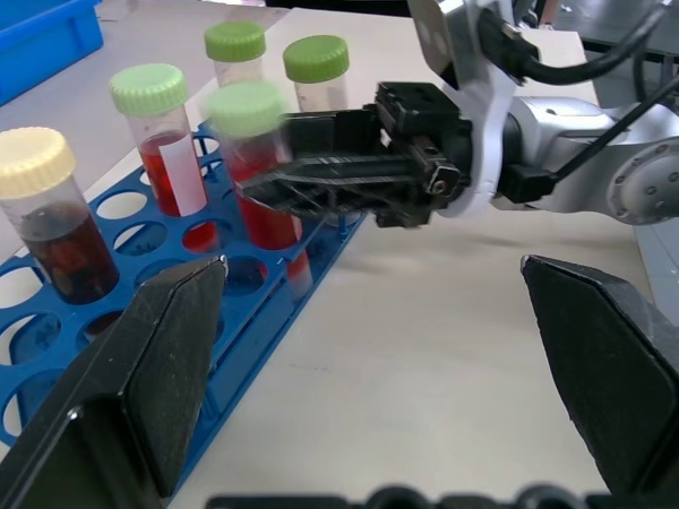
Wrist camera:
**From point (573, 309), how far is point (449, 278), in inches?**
~7 inches

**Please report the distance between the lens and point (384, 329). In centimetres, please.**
Somewhere near 24 centimetres.

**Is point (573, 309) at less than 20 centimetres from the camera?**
yep

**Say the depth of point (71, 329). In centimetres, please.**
It's about 19 centimetres away.

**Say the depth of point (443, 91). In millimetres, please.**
Roughly 216 millimetres from the viewpoint.

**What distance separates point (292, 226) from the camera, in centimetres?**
Roughly 22 centimetres from the viewpoint.

